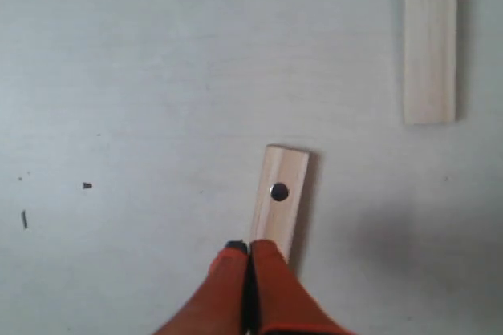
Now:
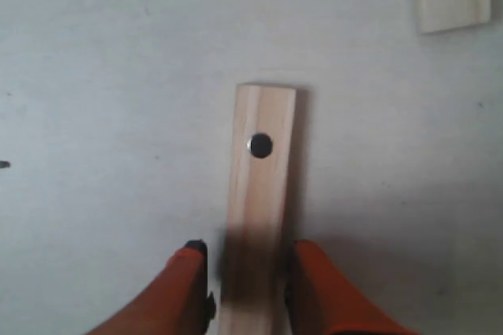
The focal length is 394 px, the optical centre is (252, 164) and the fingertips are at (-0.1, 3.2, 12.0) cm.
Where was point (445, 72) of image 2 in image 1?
[421, 153]
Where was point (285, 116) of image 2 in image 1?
[300, 172]
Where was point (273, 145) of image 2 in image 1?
[288, 192]
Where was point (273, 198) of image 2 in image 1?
[285, 231]
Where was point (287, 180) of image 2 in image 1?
[297, 219]
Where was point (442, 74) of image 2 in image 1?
[419, 154]
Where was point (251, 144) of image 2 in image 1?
[272, 190]
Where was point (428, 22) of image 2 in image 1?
[409, 118]
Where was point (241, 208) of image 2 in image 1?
[261, 235]
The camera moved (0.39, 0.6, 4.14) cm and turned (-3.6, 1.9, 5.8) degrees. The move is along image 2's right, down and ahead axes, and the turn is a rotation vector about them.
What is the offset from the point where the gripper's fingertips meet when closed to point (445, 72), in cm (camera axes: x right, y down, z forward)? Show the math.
Match in image 1: (421, 153)
Lens distortion: small
With the camera's turn undone = (421, 153) rotated by (3.6, -1.9, -5.8) degrees = (403, 112)
Disparity in x = 403 - 445 = -42 px
Pixels from centre = 403 - 252 = 151 px
Depth = (focal length * move right - pixels from centre * move ahead) / disparity = (394 * 0.39 - 151 * 4.14) / (-42) = (153.66 - 625.14) / (-42) = -471.48 / (-42) = 11.2 cm
Right of the camera = (x - centre x) * depth / focal length = (445 - 252) * 11.2 / 394 = 5.5 cm
Down from the camera = (y - centre y) * depth / focal length = (72 - 164) * 11.2 / 394 = -2.6 cm
Offset = (right, down, depth) - fingertips = (5.5, -2.6, 11.2) - (-0.1, 3.2, 12.0) = (5.6, -5.8, -0.8) cm
If I closed now, would that point be between the fingertips? no
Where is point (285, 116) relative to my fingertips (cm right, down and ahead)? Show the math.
Match in image 1: (300, 172)
Lens distortion: small
With the camera's turn undone = (300, 172) rotated by (3.6, -1.9, -5.8) degrees = (286, 143)
Disparity in y = 143 - 116 = 27 px
Pixels from centre = 143 - 164 = -21 px
Depth = (focal length * move down - pixels from centre * move ahead) / disparity = (394 * 0.6 - (-21) * 4.14) / 27 = (236.4 - (-86.94)) / 27 = 323.34 / 27 = 12.0 cm
Right of the camera = (x - centre x) * depth / focal length = (285 - 252) * 12.0 / 394 = 1.0 cm
Down from the camera = (y - centre y) * depth / focal length = (116 - 164) * 12.0 / 394 = -1.5 cm
Offset = (right, down, depth) - fingertips = (1.0, -1.5, 12.0) - (-0.1, 3.2, 12.0) = (1.1, -4.7, 0.0) cm
If I closed now, would that point be between the fingertips? no
